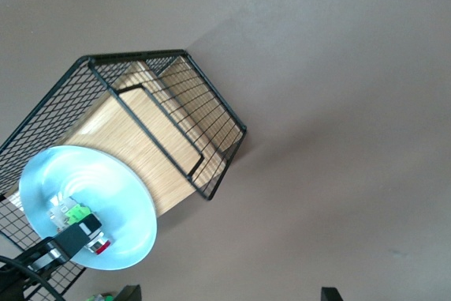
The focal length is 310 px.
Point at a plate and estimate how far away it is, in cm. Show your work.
Location: (84, 174)
Opposite edges: (29, 160), (149, 250)
Size in the image = √((149 - 29)² + (250 - 160)²) = 150 px
Physical size ≈ 18.3 cm
Depth = focal length × physical size / size in the image = 310 × 18.3 / 150 = 37.8 cm
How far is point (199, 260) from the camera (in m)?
0.636
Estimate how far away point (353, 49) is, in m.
0.434
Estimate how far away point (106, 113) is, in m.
0.349
